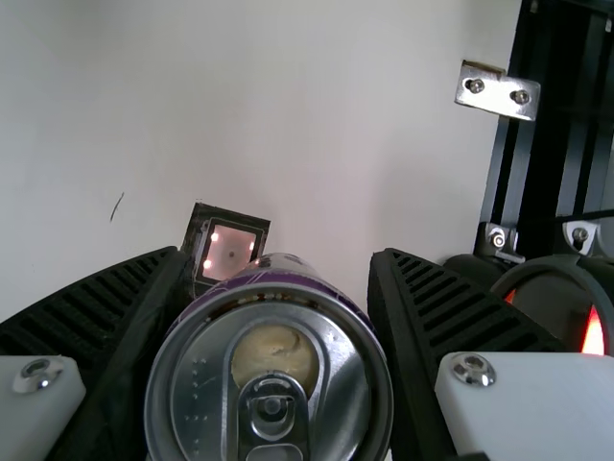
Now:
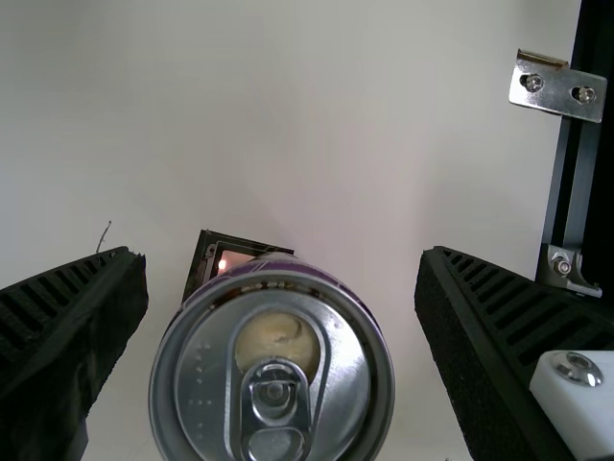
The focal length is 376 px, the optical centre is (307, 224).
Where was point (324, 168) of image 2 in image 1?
[297, 154]
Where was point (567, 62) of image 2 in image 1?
[505, 70]
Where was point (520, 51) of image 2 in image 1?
[465, 61]
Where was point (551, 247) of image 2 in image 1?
[489, 225]
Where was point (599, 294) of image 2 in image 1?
[522, 261]
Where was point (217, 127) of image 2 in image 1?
[210, 120]
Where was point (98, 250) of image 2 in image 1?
[112, 216]
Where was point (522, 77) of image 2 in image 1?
[467, 81]
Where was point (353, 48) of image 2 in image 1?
[323, 57]
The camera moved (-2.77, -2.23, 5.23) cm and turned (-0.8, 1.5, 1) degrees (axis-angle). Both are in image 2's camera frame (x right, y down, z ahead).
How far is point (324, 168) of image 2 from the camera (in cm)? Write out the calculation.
In image 1: (297, 154)
Lens distortion: small
With the camera's turn undone = (297, 154) rotated by (0.8, -1.5, -1) degrees = (286, 149)
Disparity in x = 286 − 324 = -38 px
Pixels from centre = 286 − 307 = -21 px
Depth = (focal length × move right − pixels from centre × move ahead) ÷ disparity = (376 × (-2.77) − (-21) × 5.23) ÷ (-38) = (-1041.52 − (-109.83)) ÷ (-38) = -931.69 ÷ (-38) = 24.5 cm
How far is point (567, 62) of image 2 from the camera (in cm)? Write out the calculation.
In image 1: (505, 70)
Lens distortion: small
With the camera's turn undone = (505, 70) rotated by (0.8, -1.5, -1) degrees = (491, 63)
Disparity in x = 491 − 567 = -76 px
Pixels from centre = 491 − 307 = 184 px
Depth = (focal length × move right − pixels from centre × move ahead) ÷ disparity = (376 × (-2.77) − 184 × 5.23) ÷ (-76) = (-1041.52 − 962.32) ÷ (-76) = -2003.84 ÷ (-76) = 26.4 cm
